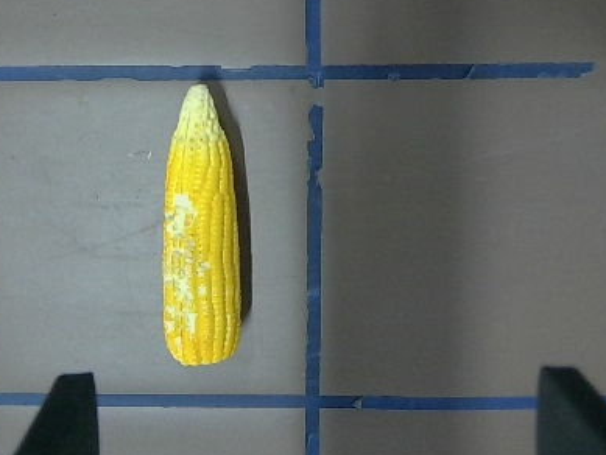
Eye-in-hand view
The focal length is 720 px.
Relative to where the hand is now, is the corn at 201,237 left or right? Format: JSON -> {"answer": "left"}
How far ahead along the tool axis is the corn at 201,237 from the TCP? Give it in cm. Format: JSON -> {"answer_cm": 29.3}
